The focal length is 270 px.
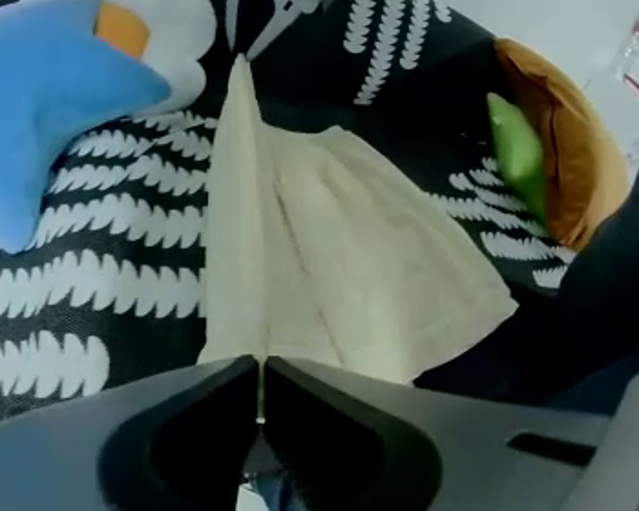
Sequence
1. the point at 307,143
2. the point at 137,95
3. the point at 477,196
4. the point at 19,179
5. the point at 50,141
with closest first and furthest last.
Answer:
the point at 19,179 → the point at 50,141 → the point at 137,95 → the point at 307,143 → the point at 477,196

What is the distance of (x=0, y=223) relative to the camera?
0.140m

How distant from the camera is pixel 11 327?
0.137 meters

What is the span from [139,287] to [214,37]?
16.39 inches

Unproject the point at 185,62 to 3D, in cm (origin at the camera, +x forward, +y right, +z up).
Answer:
(32.1, -19.3, 29.2)

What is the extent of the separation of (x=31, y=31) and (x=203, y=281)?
308 millimetres

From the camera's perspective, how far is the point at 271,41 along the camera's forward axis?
0.275 m

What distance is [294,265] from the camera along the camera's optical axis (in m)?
0.259

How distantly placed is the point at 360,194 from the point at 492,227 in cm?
28.4

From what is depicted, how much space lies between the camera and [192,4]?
0.940 feet

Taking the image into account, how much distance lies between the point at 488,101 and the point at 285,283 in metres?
0.723

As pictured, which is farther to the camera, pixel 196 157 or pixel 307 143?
pixel 307 143

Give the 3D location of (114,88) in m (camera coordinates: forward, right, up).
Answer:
(0.201, -0.207, 0.172)

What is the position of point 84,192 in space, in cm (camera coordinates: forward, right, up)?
(20.3, -22.7, 5.7)

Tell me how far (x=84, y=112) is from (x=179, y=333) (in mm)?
244

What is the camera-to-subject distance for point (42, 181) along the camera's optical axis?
17.3 centimetres

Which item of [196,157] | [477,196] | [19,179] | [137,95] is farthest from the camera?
[477,196]

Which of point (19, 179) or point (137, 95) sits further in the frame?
point (137, 95)

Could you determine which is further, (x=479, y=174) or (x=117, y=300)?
(x=479, y=174)

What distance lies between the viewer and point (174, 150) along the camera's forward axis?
0.912 ft

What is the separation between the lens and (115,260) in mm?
184

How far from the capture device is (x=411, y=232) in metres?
0.340

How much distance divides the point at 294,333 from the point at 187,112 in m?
0.333
